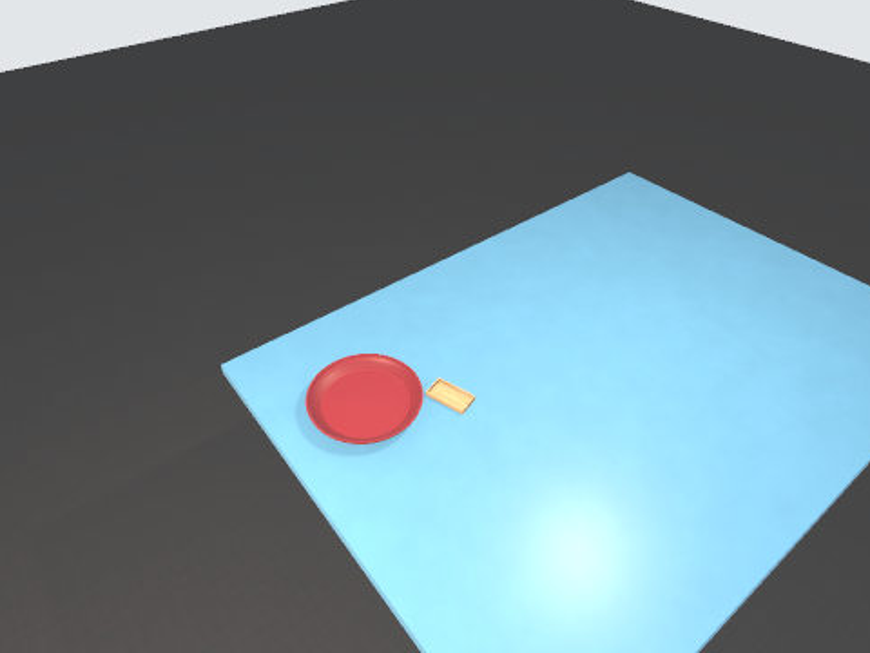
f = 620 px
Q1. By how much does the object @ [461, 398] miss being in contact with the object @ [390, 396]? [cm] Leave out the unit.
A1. 1.3

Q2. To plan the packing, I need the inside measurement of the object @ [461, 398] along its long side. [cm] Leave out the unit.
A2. 7.7

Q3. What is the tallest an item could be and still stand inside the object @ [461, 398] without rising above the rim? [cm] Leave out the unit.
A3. 0.8

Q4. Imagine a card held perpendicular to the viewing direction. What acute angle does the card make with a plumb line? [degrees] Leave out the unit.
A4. 43

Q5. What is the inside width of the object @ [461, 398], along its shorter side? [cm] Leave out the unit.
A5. 3.9

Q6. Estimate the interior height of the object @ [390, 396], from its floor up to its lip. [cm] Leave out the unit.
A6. 1.9

